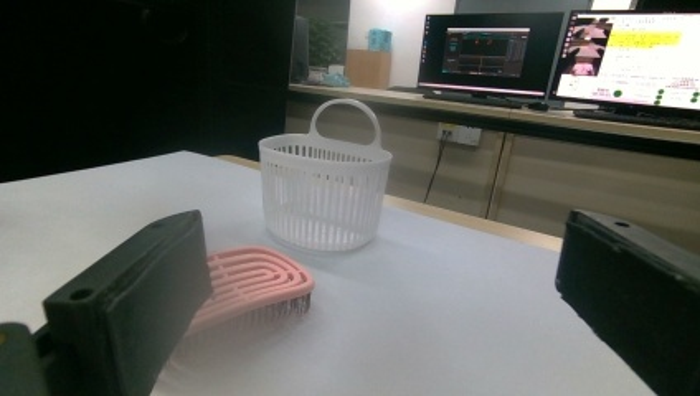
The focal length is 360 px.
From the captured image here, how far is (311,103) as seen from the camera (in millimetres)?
1401

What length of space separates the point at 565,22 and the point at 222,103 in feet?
4.874

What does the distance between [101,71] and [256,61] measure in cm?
55.0

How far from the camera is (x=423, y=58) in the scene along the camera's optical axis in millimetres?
1808

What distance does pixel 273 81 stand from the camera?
1.437 m

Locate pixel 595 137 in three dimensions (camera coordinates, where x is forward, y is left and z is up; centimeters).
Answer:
(122.9, -84.8, 20.6)

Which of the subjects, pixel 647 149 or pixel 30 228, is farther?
pixel 647 149

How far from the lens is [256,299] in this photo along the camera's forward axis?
0.748ft

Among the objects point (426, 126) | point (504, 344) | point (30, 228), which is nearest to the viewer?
point (504, 344)

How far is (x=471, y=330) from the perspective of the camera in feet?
0.846

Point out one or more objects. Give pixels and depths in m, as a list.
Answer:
- monitors [628, 61]: 1.385 m

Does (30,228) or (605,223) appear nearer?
(605,223)

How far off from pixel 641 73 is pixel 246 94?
1.564 metres

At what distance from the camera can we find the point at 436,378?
21.5 centimetres

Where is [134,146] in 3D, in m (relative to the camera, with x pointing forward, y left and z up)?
(1.445, 0.871, 0.209)

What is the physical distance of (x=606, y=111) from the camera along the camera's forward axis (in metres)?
1.462

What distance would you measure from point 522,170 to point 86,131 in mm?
1627

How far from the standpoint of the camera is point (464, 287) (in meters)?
0.308
